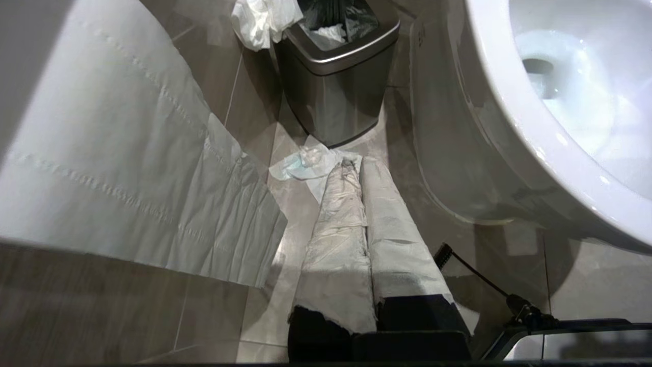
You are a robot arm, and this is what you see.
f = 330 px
**How far away from the viewer does the surface at (571,348) sit?**
Looks like 0.41 m.

**How far away from the viewer does the bowl located at (586,116) sit?**
Looks like 0.50 m.

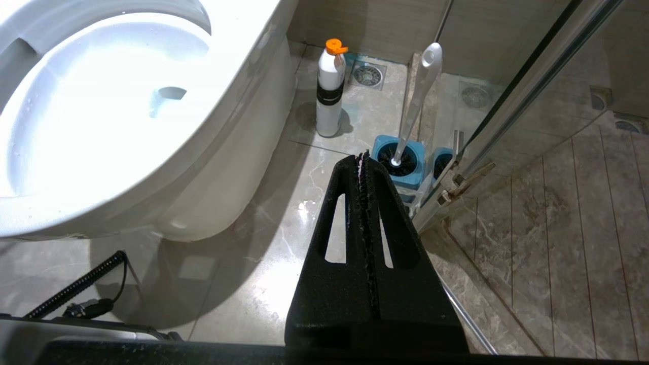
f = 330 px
**How far away from the viewer does the orange cap located at (333,46) sit?**
Looks like 0.63 m.

**How far away from the viewer does the surface at (28,21) sit?**
Looks like 0.46 m.

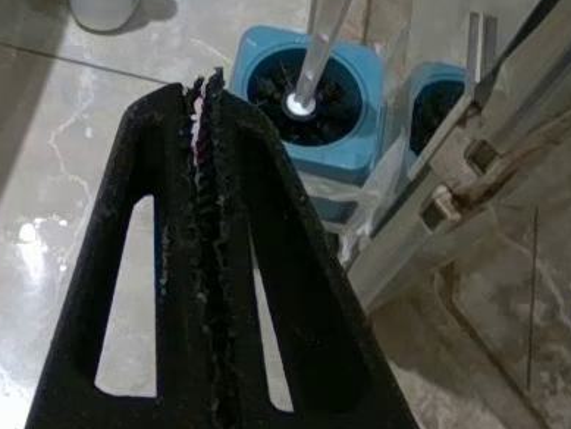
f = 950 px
**How far away from the viewer does the surface at (476,84) sit?**
Looks like 0.46 m.

**How far away from the viewer does the surface at (388,132) sit?**
Looks like 0.63 m.

